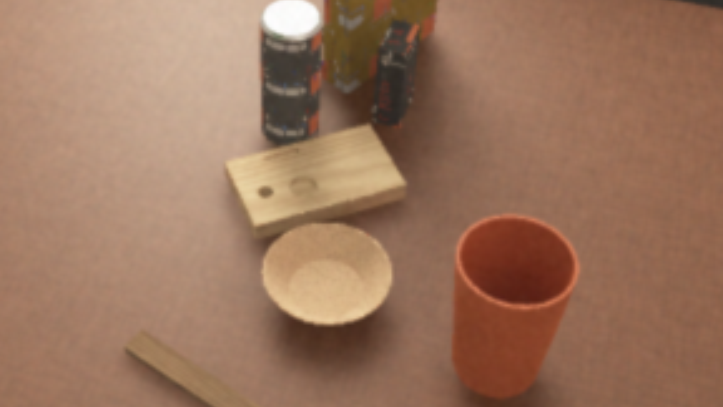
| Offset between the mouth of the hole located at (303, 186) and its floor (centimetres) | 0.7 |
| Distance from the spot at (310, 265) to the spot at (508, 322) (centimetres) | 21.2 |
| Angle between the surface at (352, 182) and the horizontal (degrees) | 1 |
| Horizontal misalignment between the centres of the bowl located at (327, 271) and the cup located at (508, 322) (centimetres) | 14.5 |
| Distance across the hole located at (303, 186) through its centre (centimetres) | 2.4 |
